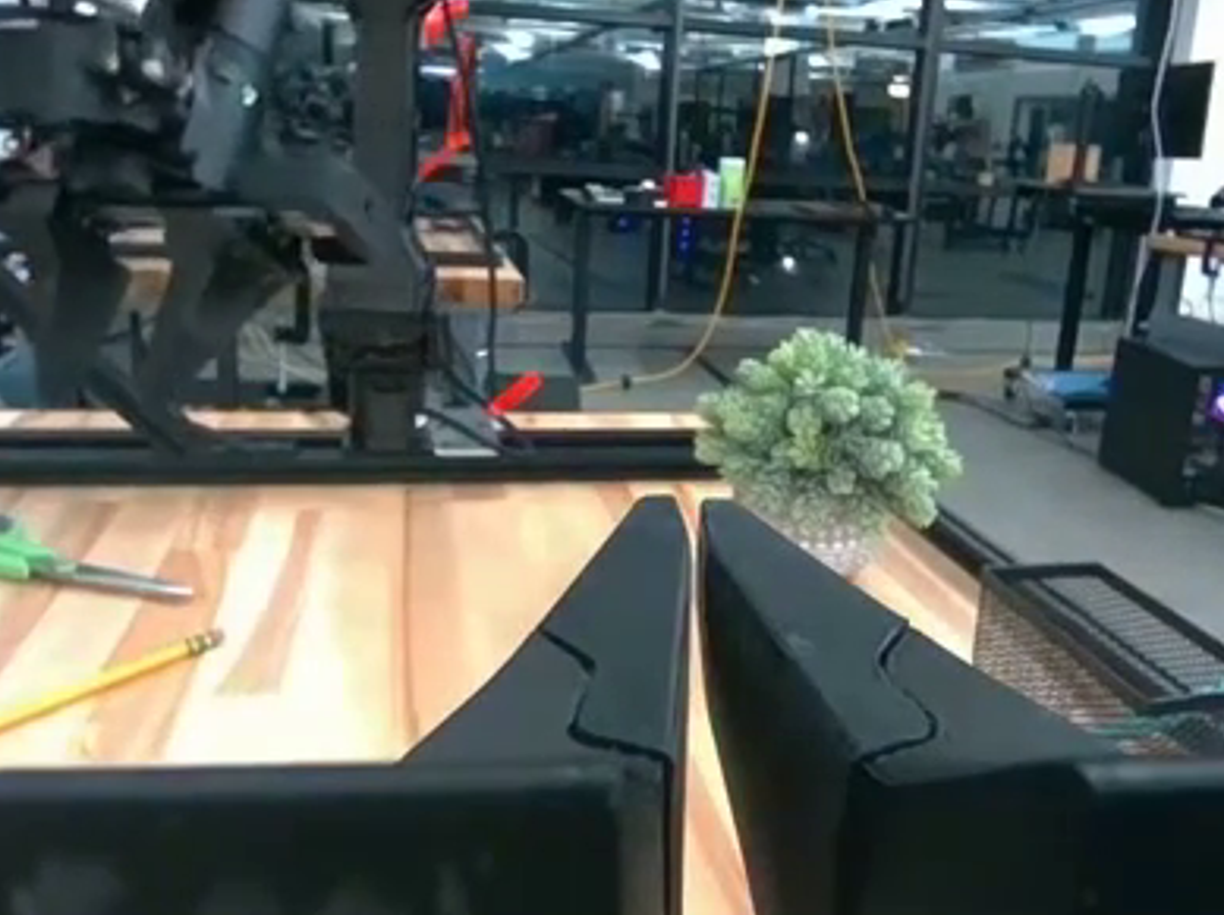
[request] To be horizontally centred in the wrist-camera photo, does the long yellow pencil at (x=190, y=649) need to move right or left?
[A] left
[B] right
[reply] [B] right
[request] Which 3D move takes the long yellow pencil at (x=190, y=649) to the plant at (x=825, y=438), stated as camera left/right, up/down and forward/back distances?
[A] right: 32.2 centimetres, up: 9.7 centimetres, forward: 7.1 centimetres
[B] right: 32.2 centimetres, down: 9.7 centimetres, forward: 7.1 centimetres
[C] left: 32.2 centimetres, up: 9.7 centimetres, forward: 7.1 centimetres
[D] left: 32.2 centimetres, down: 9.7 centimetres, forward: 7.1 centimetres
[reply] [A] right: 32.2 centimetres, up: 9.7 centimetres, forward: 7.1 centimetres
[request] Is the plant at (x=825, y=438) wider than what fits between fingers that open to 10 centimetres?
[A] No
[B] Yes
[reply] [B] Yes
